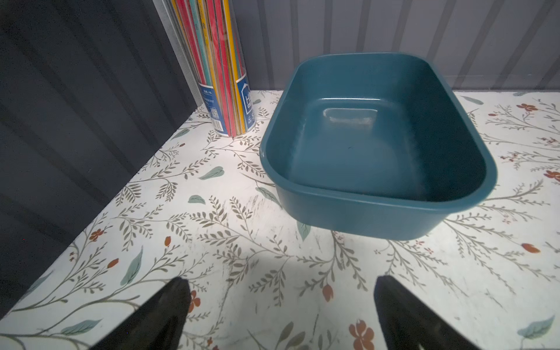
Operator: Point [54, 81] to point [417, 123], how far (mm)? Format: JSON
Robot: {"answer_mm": 430}
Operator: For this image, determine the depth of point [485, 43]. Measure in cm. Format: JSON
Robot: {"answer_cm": 29.6}
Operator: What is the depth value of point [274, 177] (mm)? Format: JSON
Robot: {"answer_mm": 145}
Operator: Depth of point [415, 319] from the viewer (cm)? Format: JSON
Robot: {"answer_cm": 6.8}
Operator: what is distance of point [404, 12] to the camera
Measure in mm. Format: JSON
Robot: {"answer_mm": 297}
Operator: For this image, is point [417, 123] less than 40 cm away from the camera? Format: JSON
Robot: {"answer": true}
